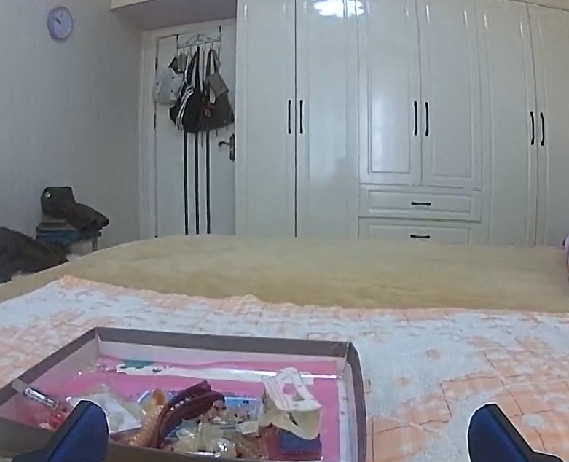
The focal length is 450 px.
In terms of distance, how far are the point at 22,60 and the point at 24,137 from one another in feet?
1.512

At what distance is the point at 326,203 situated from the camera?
284.9cm

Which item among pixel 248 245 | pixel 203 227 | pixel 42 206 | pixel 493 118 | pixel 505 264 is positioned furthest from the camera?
pixel 203 227

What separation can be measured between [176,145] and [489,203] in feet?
7.848

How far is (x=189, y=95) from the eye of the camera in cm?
338.3

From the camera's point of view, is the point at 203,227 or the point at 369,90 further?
the point at 203,227

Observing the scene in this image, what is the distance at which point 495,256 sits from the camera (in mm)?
1403

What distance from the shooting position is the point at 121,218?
10.921 ft

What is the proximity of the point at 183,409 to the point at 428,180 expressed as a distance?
262.5 cm

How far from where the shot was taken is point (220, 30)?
10.962 ft

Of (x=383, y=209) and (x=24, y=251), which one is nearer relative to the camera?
(x=24, y=251)

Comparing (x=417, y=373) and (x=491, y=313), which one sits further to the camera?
(x=491, y=313)

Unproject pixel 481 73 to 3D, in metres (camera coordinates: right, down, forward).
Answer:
(1.272, -1.062, 2.601)

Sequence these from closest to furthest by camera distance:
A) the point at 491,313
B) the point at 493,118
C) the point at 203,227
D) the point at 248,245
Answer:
the point at 491,313 → the point at 248,245 → the point at 493,118 → the point at 203,227

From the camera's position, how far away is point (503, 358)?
473 mm

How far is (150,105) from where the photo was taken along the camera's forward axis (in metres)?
3.533

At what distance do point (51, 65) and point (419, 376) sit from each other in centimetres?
278.5

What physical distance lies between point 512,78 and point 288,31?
150.8 centimetres

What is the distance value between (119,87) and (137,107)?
304mm

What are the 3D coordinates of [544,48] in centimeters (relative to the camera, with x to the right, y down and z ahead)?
(174.4, -129.8, 249.8)

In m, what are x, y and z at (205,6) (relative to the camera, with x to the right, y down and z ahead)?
(-0.595, -1.738, 3.094)

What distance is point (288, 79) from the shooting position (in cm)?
282.3

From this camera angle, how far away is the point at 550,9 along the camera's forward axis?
2.460m
